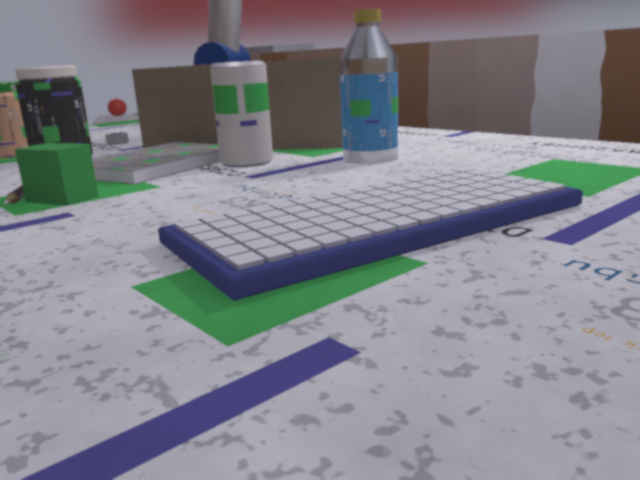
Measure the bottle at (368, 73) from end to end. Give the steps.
Real size ≈ 17.1 cm
Opposite edges: (366, 9), (371, 163)
Apparent size = sqrt((371 - 366)^2 + (163 - 9)^2) = 154 px
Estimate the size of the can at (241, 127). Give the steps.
Real size ≈ 12.0 cm
Opposite edges: (237, 62), (245, 167)
Apparent size = sqrt((245 - 237)^2 + (167 - 62)^2) = 105 px
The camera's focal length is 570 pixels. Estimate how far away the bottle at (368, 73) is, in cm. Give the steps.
Depth = focal length * real size / apparent size = 570 * 17.1 / 154 = 63.3 cm
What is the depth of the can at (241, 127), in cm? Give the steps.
Depth = focal length * real size / apparent size = 570 * 12.0 / 105 = 65.1 cm
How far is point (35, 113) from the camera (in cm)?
76.3
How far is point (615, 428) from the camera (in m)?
0.19
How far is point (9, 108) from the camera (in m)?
0.85
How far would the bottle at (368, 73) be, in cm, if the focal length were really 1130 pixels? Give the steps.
Depth = focal length * real size / apparent size = 1130 * 17.1 / 154 = 125.5 cm
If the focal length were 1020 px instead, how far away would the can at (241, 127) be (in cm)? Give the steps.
Depth = focal length * real size / apparent size = 1020 * 12.0 / 105 = 116.6 cm
